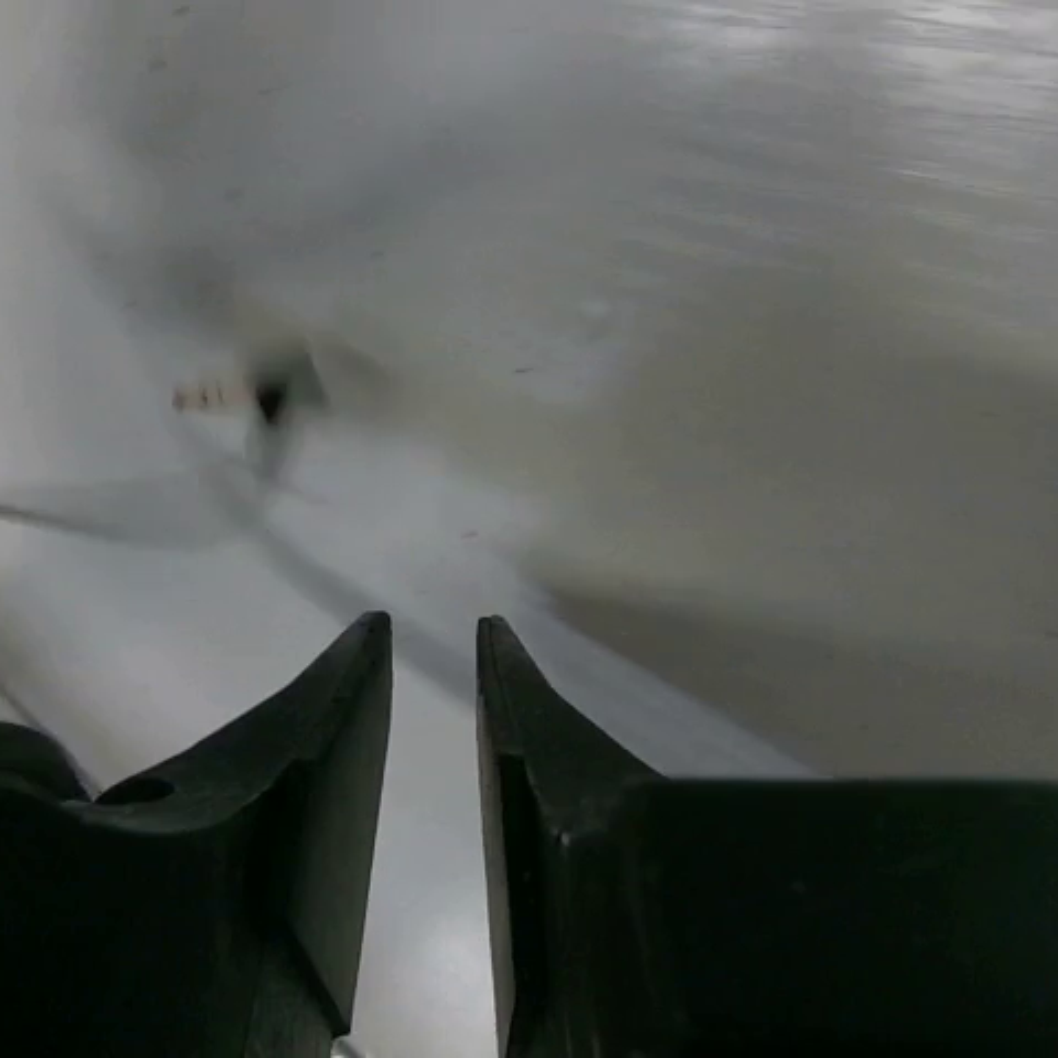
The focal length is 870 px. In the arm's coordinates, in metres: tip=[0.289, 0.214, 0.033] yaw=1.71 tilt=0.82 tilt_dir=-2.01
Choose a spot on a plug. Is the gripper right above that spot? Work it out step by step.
Plug: at (265, 402)
Spot straight below the gripper: (502, 591)
Error right in the picture ≈ -0.068 m
Error up in the picture ≈ 0.023 m
Picture right, in the arm's axes = (cos(yaw), sin(yaw)) = (cos(1.71), sin(1.71)) = (-0.139, 0.990)
Picture up, in the arm's axes = (-sin(yaw), cos(yaw)) = (-0.990, -0.139)
Move = error right × picture right + error up × picture up = -0.068 × (-0.139, 0.990) + 0.023 × (-0.990, -0.139) = (-0.013, -0.071) m
Goal = tip + move = (0.289, 0.214) + (-0.013, -0.071) = (0.276, 0.143) m
Length of the move = √((-0.013)² + (-0.071)²) = 0.072 m
Lined up (within 0.02 m)? 0.072 ≥ 0.02, so no
